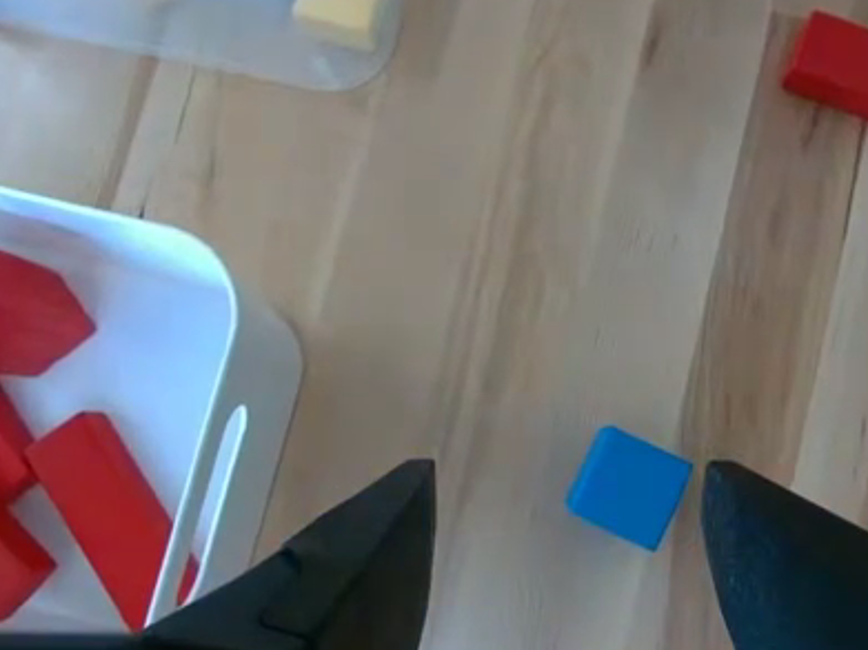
Which of right or left would make the claim 'the red bar block near (83,464) isn't on the gripper's ___' the truth, judging by the camera view?
Right

With pixel x growing to the right, is the red bar block near (83,464)'s x-coordinate larger or smaller than the gripper's in the camera image?
Smaller

Which side of the small blue cube near (631,480) is the inner side, facing the yellow block near (340,3), in the image, right or left?
Left

If you widened the canvas to add room next to the small blue cube near (631,480) on the side away from the yellow block near (340,3), which edge would you extend, left or right?
Right

With image rows numbered from the top starting at zero, is the row number of the small blue cube near (631,480) smaller than that of the yellow block near (340,3)?
No

